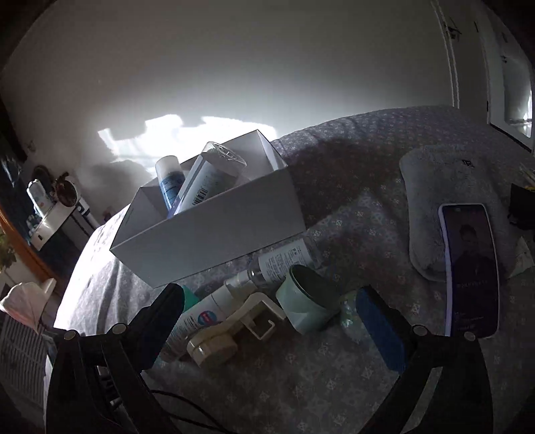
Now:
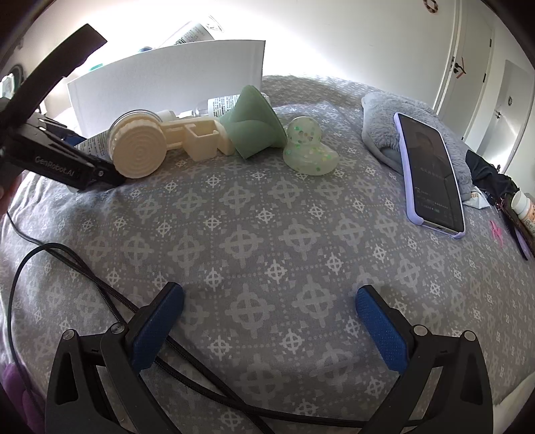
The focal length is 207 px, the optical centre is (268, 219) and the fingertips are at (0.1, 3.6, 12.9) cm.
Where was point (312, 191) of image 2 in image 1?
[364, 355]
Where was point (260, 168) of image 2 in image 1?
[324, 337]
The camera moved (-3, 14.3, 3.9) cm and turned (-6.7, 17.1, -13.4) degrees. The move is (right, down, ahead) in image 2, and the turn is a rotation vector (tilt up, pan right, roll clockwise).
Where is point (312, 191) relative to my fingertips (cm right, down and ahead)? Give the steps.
In image 1: (364, 355)
Lens distortion: too large to triangulate
Depth ≈ 15.2 cm
Right of the camera = (x - centre x) × depth / focal length = (312 - 268) × 15.2 / 207 = 3.2 cm
Down from the camera = (y - centre y) × depth / focal length = (191 - 219) × 15.2 / 207 = -2.1 cm
Offset = (right, down, depth) - fingertips = (3.2, -2.1, 15.2) - (0.1, 3.6, 12.9) = (3.1, -5.7, 2.3) cm
If I closed now, would that point be between the fingertips? no
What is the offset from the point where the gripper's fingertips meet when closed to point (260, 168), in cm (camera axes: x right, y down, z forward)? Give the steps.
In image 1: (324, 337)
Lens distortion: too large to triangulate
Depth ≈ 16.5 cm
Right of the camera = (x - centre x) × depth / focal length = (260 - 268) × 16.5 / 207 = -0.6 cm
Down from the camera = (y - centre y) × depth / focal length = (168 - 219) × 16.5 / 207 = -4.1 cm
Offset = (right, down, depth) - fingertips = (-0.6, -4.1, 16.5) - (0.1, 3.6, 12.9) = (-0.7, -7.7, 3.6) cm
If I closed now, would that point be between the fingertips? no
